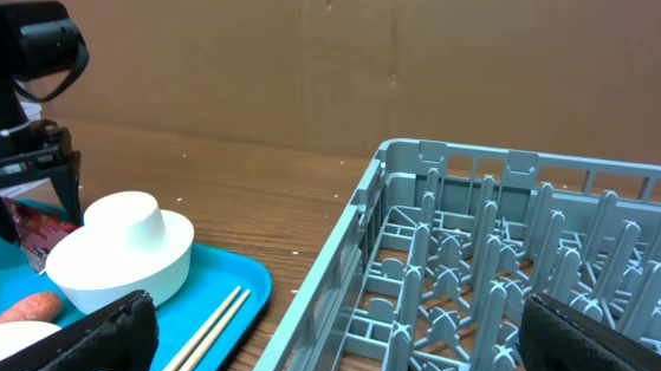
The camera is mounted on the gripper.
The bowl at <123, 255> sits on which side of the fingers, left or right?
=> That's left.
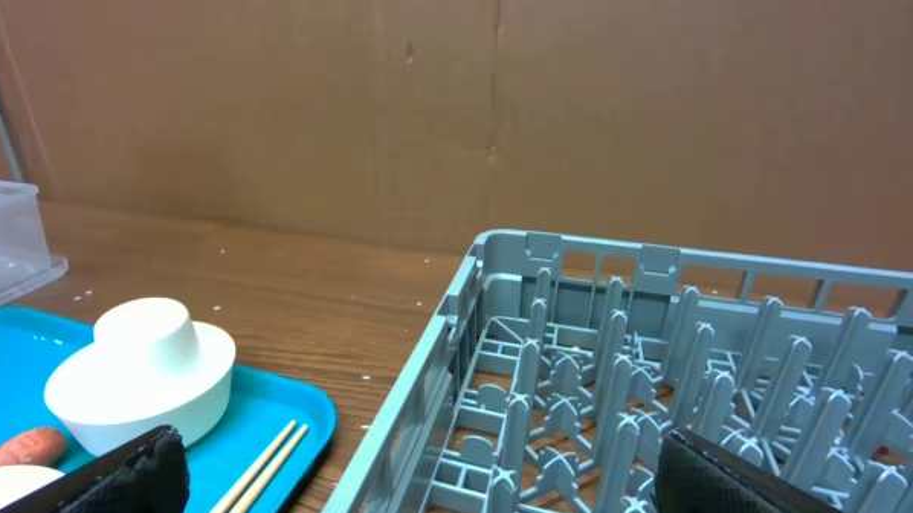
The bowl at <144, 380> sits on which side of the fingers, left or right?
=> That's left.
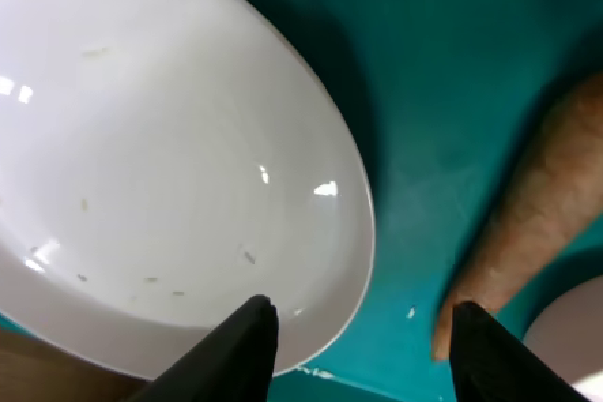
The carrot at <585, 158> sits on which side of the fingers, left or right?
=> That's right.
